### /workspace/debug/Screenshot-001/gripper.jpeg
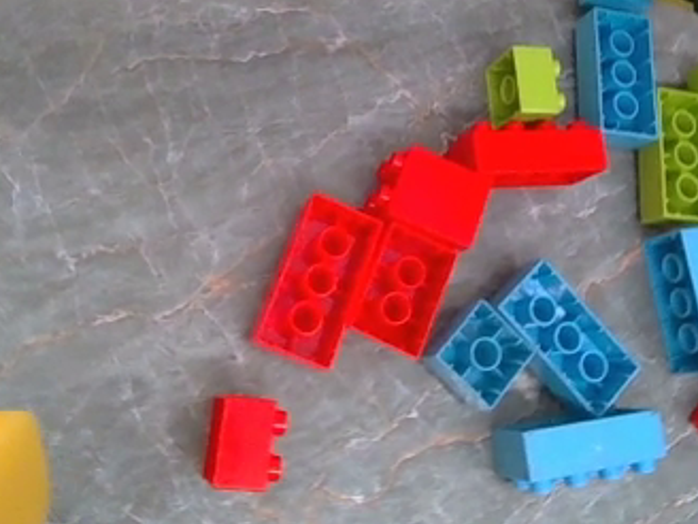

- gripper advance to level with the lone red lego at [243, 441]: 6.0 inches
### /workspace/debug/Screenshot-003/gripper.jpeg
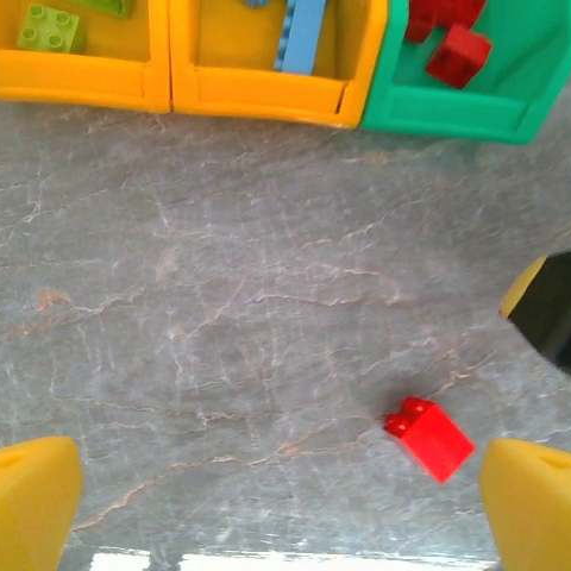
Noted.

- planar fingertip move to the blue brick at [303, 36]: right by 0.6 inches / up by 3.4 inches
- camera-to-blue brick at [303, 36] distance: 11.8 inches
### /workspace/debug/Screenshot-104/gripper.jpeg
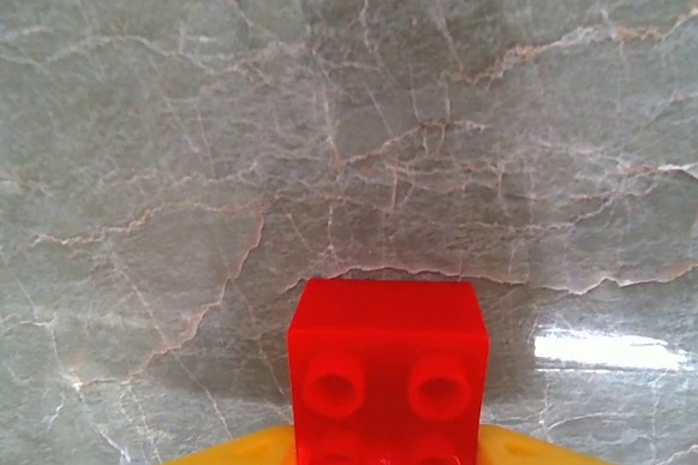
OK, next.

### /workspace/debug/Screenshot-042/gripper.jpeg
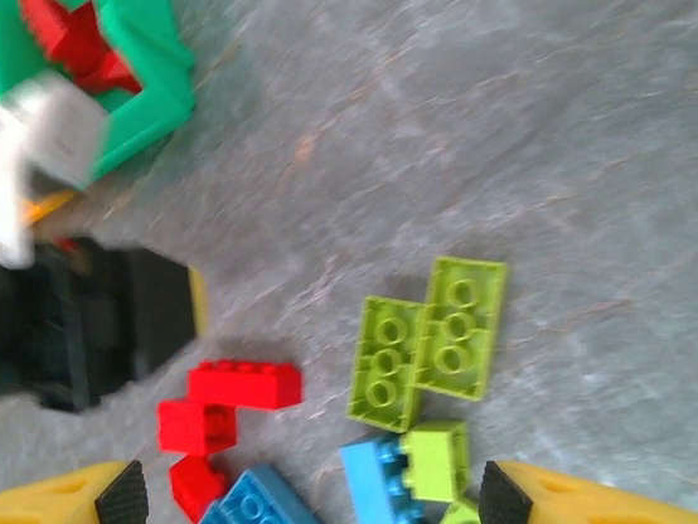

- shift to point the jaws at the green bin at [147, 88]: left by 4.0 inches / up by 2.2 inches
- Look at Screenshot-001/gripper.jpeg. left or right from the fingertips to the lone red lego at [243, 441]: left
